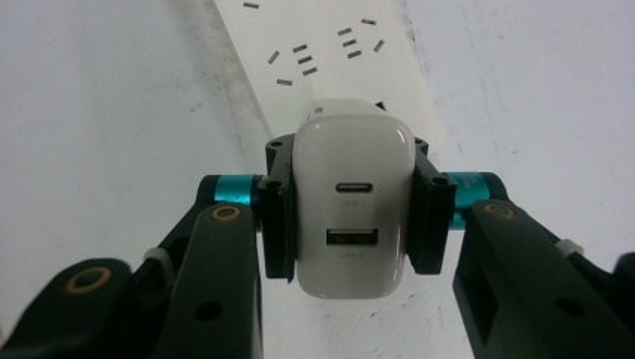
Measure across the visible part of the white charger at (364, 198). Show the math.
Actual size ~ 3.2 cm
Edges: (297, 198), (409, 198)
Size in the image = 409 - 297 = 112 px
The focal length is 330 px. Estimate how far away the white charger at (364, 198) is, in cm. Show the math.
Distance from the camera = focal length * actual size / size in the image = 330 * 3.2 / 112 = 9.4 cm
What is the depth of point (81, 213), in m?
0.18
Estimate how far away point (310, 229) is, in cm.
9.5
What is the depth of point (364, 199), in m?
0.09
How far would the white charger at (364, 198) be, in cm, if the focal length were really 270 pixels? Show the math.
Distance from the camera = focal length * actual size / size in the image = 270 * 3.2 / 112 = 7.7 cm
